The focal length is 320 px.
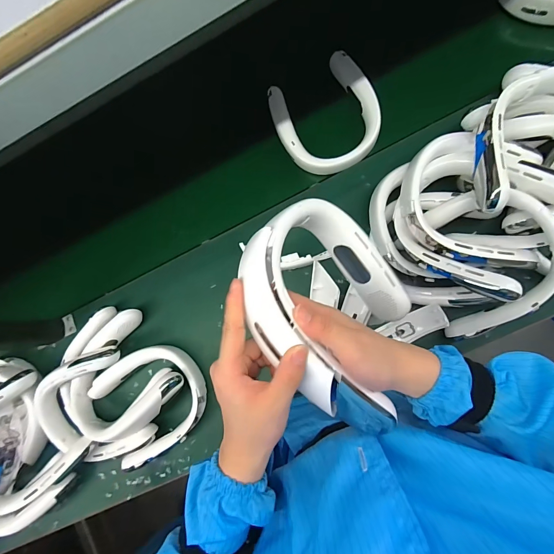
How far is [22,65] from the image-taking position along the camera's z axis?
0.210 meters

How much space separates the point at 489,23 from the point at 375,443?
79.4 cm

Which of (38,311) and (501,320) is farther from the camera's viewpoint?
(38,311)

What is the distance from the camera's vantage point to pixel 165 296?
657 mm

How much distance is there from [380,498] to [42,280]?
0.861 meters

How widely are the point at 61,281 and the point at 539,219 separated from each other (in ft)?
3.106

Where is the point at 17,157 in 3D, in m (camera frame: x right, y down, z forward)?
(-0.558, -0.256, 0.690)

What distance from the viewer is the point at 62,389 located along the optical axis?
2.052 feet

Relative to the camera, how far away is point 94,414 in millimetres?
627

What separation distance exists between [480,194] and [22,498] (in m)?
0.874

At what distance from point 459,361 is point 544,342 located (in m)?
1.597

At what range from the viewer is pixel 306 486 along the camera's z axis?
290 millimetres

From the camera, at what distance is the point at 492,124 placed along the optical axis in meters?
0.422

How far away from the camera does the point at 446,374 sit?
0.259 metres

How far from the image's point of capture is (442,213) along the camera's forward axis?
49.0cm

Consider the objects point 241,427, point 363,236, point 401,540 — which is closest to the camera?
point 401,540

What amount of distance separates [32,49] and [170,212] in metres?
0.511

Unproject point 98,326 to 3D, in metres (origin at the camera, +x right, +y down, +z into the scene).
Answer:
(-0.349, 0.096, 0.627)

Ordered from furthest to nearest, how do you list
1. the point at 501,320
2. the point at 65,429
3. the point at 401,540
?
the point at 65,429 > the point at 501,320 > the point at 401,540

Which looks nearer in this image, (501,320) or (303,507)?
(303,507)

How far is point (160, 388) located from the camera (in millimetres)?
543

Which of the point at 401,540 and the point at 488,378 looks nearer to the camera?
the point at 401,540

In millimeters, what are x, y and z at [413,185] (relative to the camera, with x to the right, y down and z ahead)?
(198, -133, 465)
